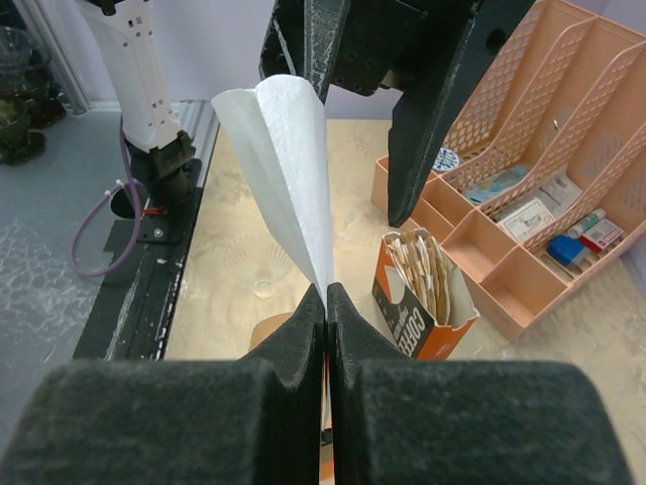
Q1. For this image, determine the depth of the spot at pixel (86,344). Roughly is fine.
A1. About 0.52 m

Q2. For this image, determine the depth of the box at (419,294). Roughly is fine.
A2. About 0.47 m

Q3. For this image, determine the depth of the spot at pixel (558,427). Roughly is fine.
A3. About 0.03 m

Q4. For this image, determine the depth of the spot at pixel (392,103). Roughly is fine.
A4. About 0.85 m

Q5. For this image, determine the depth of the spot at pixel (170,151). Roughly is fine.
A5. About 0.58 m

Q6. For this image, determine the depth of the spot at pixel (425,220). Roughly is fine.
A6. About 0.64 m

